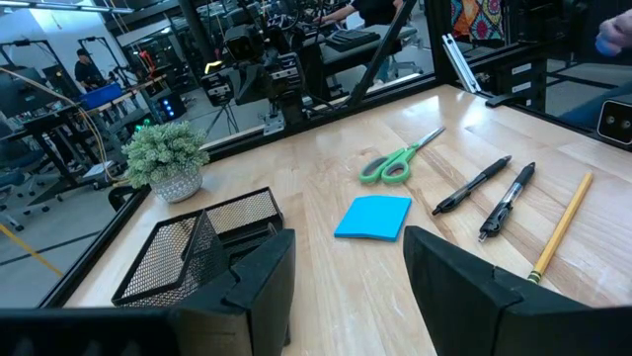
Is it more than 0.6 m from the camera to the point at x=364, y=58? Yes
